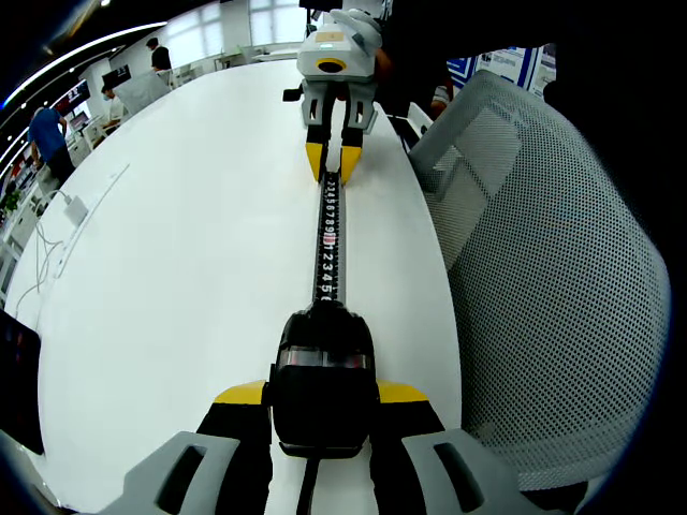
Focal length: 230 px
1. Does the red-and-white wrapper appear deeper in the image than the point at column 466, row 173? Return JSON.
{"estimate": null}
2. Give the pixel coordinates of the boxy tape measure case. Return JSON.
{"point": [324, 370]}
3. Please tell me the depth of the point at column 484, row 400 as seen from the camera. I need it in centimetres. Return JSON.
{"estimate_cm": 14.1}
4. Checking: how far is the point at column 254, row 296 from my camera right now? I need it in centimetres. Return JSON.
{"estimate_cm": 18.6}
